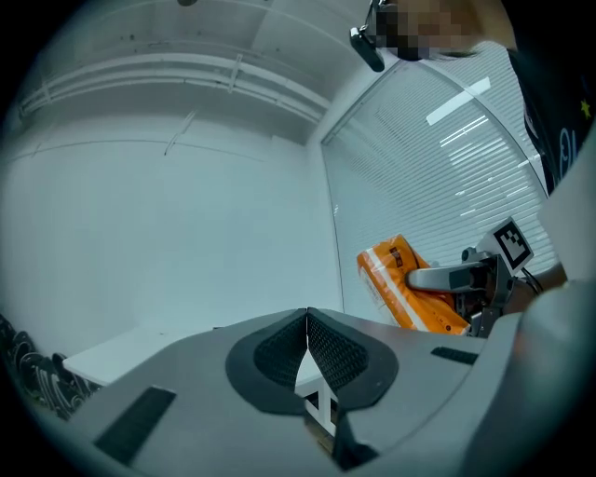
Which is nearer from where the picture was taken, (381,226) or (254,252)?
(381,226)

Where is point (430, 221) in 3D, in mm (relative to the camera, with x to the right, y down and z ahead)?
(588, -78, 497)

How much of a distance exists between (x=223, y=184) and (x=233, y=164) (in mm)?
252

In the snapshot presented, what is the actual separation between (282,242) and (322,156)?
33.83 inches

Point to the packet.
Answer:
(402,285)

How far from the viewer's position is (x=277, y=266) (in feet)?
3.461

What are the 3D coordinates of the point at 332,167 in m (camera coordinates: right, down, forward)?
(0.274, -0.597, 1.084)

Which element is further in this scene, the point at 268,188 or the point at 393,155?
the point at 268,188

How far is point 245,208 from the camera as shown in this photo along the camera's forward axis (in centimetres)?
106.4

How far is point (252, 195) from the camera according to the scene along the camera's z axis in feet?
3.693

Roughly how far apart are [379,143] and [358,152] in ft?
0.569

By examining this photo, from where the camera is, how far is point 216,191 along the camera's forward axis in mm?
985

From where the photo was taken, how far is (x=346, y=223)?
93.9cm

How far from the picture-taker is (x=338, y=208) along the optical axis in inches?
39.68

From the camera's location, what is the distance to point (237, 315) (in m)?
0.825

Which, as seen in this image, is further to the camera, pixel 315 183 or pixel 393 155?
pixel 315 183

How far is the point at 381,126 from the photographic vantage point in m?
0.698

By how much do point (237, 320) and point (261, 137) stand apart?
178.4cm
